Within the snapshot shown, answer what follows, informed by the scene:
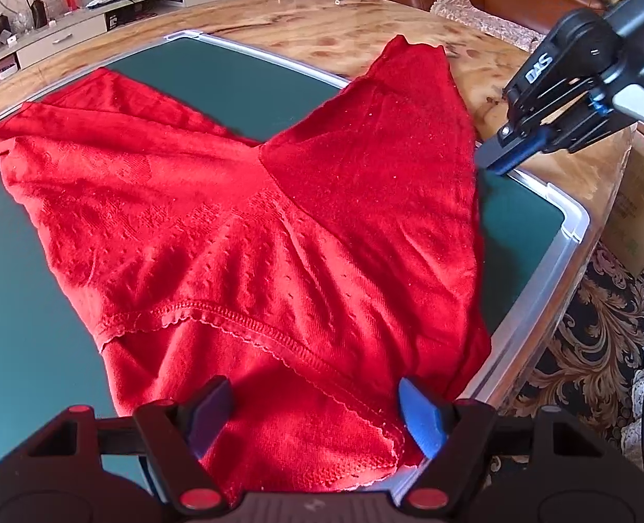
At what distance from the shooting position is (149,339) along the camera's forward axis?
0.153 meters

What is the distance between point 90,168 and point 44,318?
0.121 m

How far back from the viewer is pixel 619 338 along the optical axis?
790 mm

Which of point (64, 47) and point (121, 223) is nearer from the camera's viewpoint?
point (121, 223)

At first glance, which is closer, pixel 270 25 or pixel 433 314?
pixel 433 314

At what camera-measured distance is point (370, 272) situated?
192mm

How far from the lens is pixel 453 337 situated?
0.172 meters

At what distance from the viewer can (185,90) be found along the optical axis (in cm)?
37.6

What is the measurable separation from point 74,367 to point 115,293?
0.052 meters

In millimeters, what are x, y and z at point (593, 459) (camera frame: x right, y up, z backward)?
(57, -39, -57)

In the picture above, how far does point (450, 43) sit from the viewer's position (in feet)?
1.988

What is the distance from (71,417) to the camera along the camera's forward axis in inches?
2.94

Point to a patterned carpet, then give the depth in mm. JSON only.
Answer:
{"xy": [588, 325], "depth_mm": 817}

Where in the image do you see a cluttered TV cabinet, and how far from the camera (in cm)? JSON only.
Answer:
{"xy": [102, 17], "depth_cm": 142.9}

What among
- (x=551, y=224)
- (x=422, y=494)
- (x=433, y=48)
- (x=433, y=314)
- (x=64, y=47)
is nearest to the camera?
(x=422, y=494)

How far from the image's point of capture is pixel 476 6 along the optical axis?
4.664ft

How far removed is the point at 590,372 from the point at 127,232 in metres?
0.964

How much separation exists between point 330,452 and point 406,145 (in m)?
0.251

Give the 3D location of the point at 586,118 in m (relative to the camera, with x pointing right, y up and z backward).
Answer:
(0.196, 0.110, -0.224)
